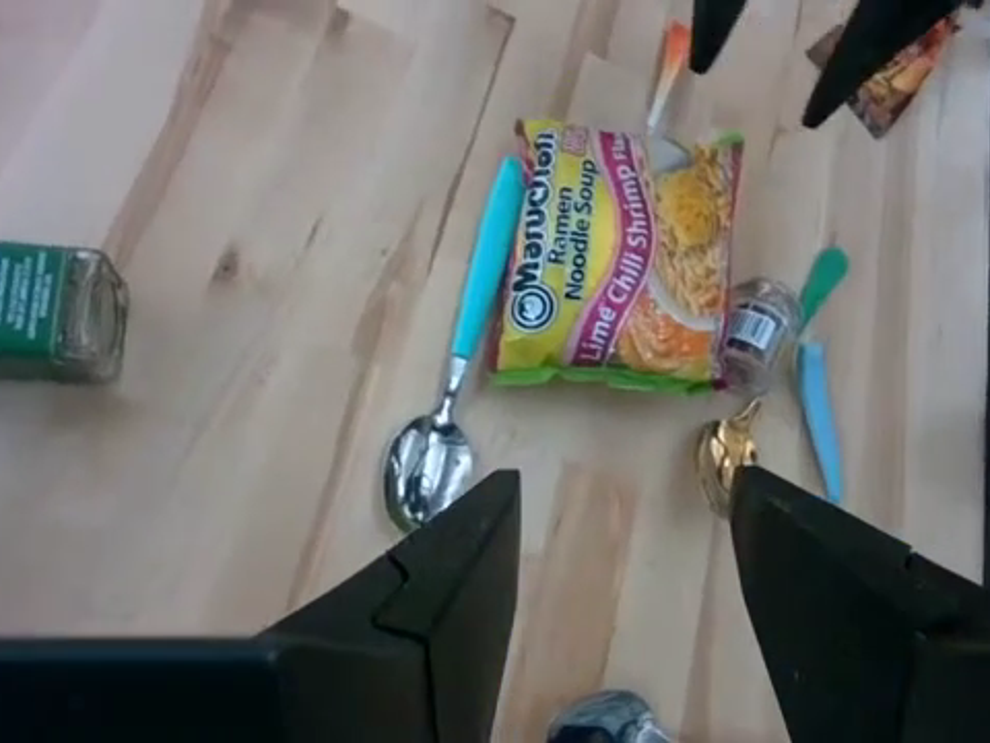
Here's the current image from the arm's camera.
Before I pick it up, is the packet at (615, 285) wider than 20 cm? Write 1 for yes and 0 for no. 0
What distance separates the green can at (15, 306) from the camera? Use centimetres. approximately 22.5 cm
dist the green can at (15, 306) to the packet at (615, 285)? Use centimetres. approximately 22.6 cm
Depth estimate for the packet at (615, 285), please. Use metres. approximately 0.307 m
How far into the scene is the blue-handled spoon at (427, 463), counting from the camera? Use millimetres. approximately 283 mm
